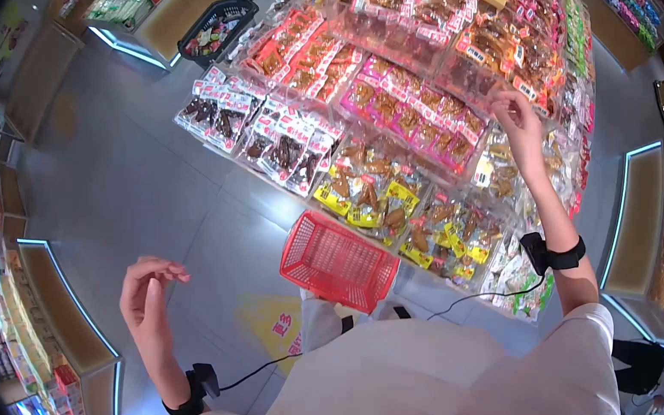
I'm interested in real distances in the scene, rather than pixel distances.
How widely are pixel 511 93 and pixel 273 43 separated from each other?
2.029 feet

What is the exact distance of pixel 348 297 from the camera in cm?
118.6

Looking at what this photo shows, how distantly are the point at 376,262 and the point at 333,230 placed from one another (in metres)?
0.287

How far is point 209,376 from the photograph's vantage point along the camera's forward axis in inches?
11.47

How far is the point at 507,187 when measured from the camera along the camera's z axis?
53.1 cm

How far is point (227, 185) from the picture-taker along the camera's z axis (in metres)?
1.438

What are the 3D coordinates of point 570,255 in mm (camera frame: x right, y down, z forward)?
(312, 66, 235)

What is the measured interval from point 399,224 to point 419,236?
2.54 inches

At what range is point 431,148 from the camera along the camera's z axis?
56.9 cm

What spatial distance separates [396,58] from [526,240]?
0.474 meters

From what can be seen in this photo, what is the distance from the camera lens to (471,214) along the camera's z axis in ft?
2.159

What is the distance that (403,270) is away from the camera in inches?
53.43

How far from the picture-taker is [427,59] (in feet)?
1.586

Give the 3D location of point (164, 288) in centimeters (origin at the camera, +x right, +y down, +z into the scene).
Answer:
(-19.2, 9.1, 24.5)

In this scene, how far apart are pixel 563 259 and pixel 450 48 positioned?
442 millimetres

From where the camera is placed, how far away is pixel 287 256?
1162 mm

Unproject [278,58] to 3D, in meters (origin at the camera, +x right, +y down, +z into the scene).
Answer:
(-0.147, -0.386, 0.601)
